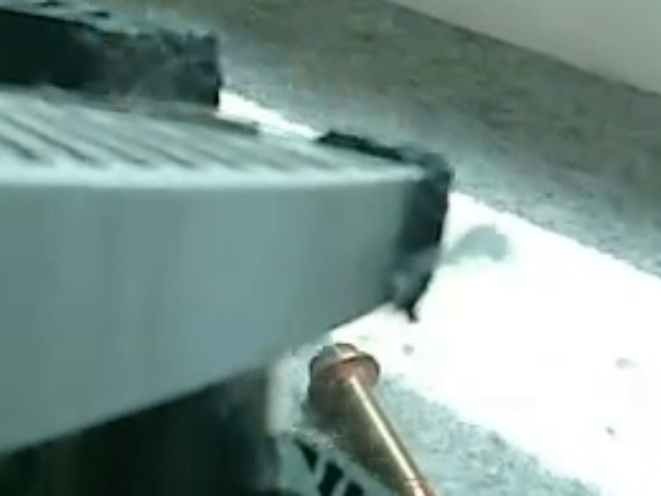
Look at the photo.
Does the spot at pixel (629, 438) appear deeper in the image than the spot at pixel (479, 141)? Return a boolean.
False
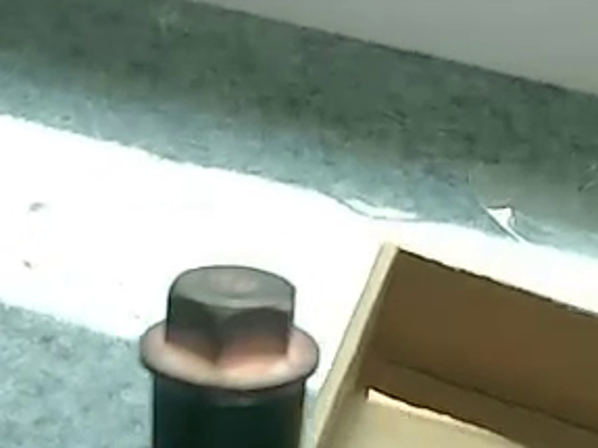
Does the spot at pixel (494, 267) appear deeper in the image than the spot at pixel (311, 19)? Return a boolean.
False
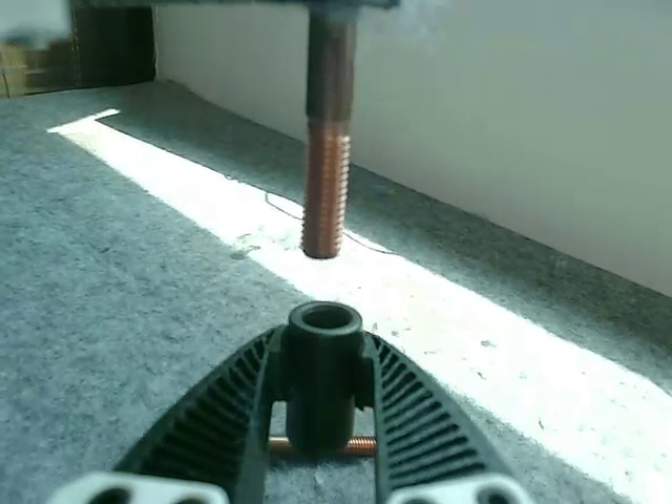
Does the dark sleeve at pixel (322, 379) appear deeper in the image than the spot at pixel (510, 400)? Return a boolean.
False
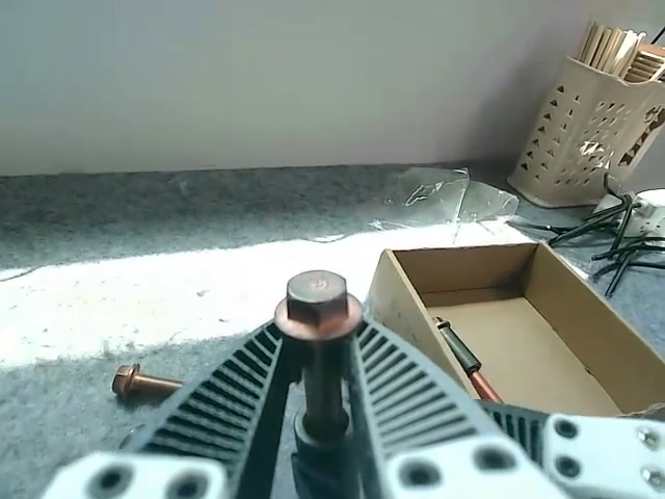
Does the loose bolt at pixel (140, 382) appear deeper in the image than the copper bolt at pixel (320, 304)? Return a boolean.
True
